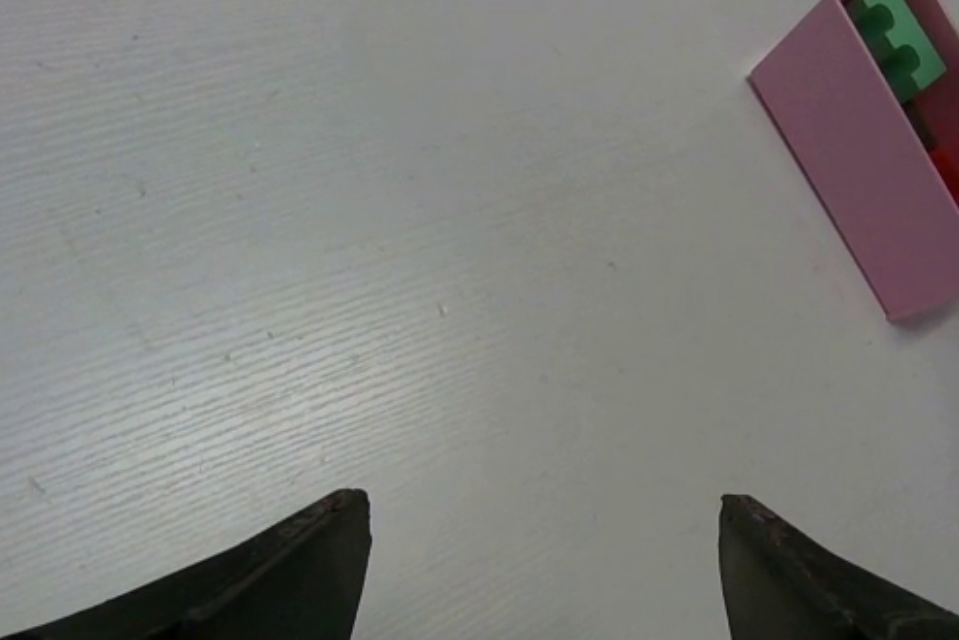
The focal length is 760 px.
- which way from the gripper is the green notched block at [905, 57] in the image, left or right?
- right
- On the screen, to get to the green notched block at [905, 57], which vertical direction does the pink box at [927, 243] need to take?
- up
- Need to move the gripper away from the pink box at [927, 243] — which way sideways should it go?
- left
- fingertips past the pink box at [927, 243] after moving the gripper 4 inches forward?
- no
